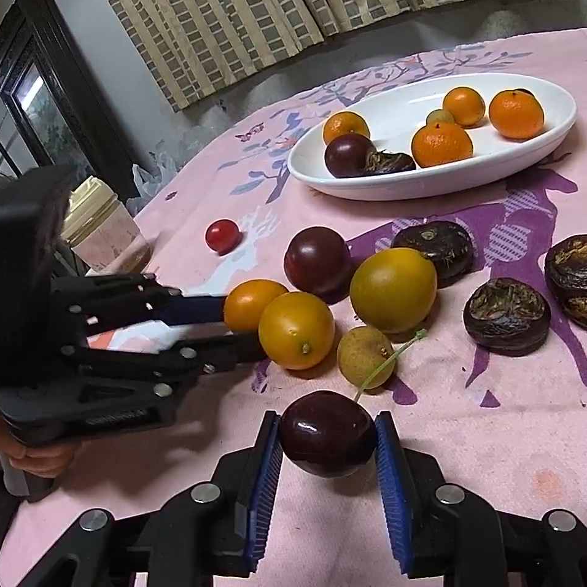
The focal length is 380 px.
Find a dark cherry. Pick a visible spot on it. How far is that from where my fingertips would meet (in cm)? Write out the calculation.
Where the fingertips would meet: pixel (332, 431), depth: about 12.9 cm
Dark cherry: pixel (327, 435), depth: about 10.8 cm
Forward = object depth - fingertip depth = 10.8 - 12.9 = -2.1 cm
Right of the fingertips: about -0.2 cm
Down from the fingertips: about -0.5 cm
Distance = sqrt(forward^2 + right^2 + down^2) = sqrt((-2.1)^2 + (-0.2)^2 + (-0.5)^2) = 2.2 cm
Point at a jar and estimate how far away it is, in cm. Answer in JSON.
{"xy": [106, 229], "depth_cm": 35.4}
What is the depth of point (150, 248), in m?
0.430
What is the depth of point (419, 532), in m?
0.069
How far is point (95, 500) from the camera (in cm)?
18.3
